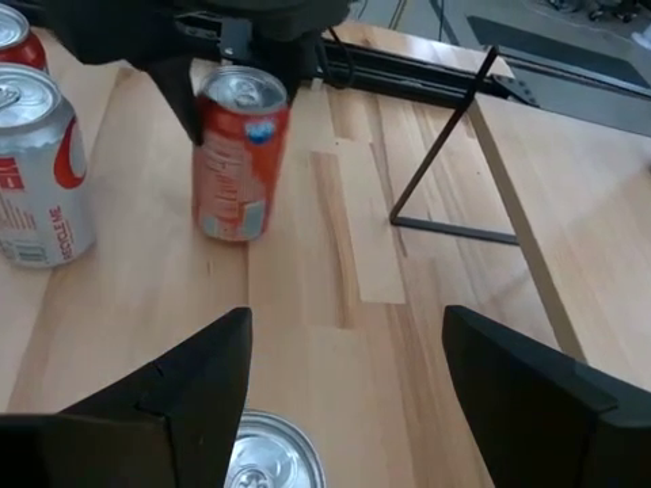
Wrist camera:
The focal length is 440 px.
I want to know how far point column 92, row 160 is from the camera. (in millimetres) 366 millimetres
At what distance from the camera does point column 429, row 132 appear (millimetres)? 543 millimetres
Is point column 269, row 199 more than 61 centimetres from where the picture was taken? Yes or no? no
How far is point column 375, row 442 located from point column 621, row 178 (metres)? 0.251 metres
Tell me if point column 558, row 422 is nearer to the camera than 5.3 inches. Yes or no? yes
